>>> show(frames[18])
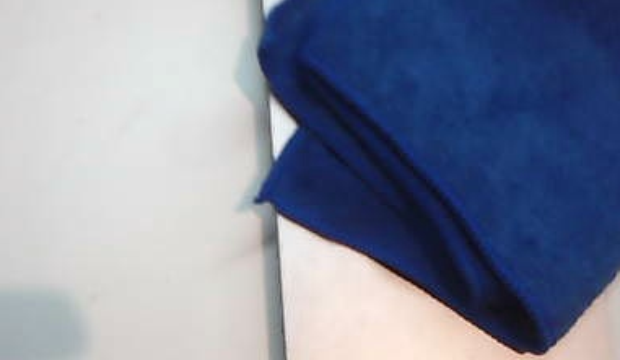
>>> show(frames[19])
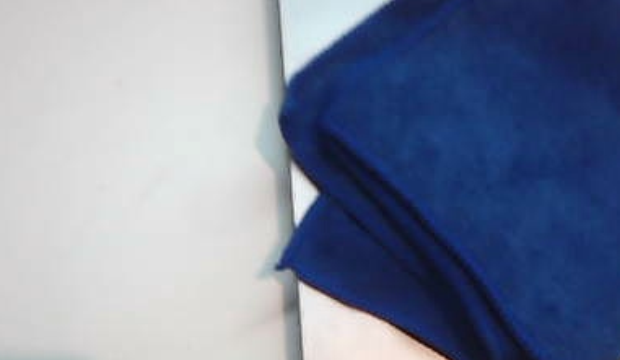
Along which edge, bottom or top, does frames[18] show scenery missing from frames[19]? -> bottom
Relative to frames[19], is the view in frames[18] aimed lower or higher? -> lower
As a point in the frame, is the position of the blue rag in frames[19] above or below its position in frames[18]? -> below
